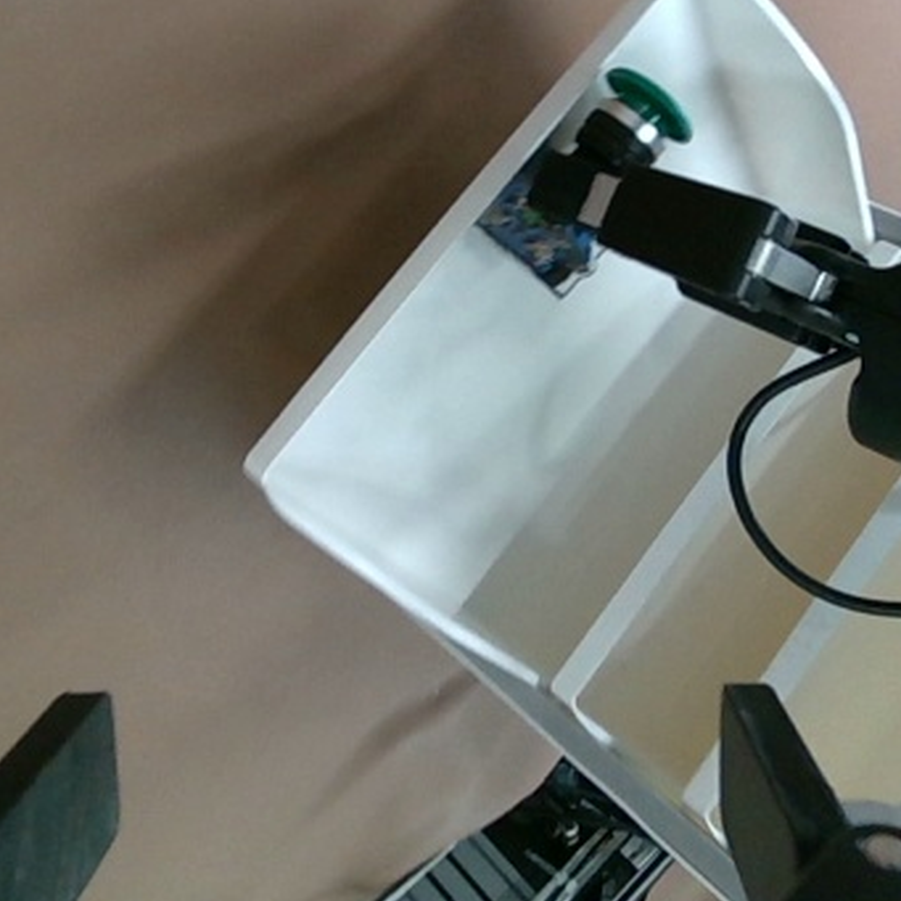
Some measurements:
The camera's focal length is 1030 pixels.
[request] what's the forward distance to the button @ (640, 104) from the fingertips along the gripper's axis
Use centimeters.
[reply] 21.0
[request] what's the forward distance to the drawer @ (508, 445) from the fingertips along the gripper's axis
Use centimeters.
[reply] 28.8
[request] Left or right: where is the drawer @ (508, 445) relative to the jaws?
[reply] right
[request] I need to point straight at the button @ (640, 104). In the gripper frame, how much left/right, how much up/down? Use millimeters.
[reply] 64 to the right; 122 up
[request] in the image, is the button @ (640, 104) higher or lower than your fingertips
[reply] higher
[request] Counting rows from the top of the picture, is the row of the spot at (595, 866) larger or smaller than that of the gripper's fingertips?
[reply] larger
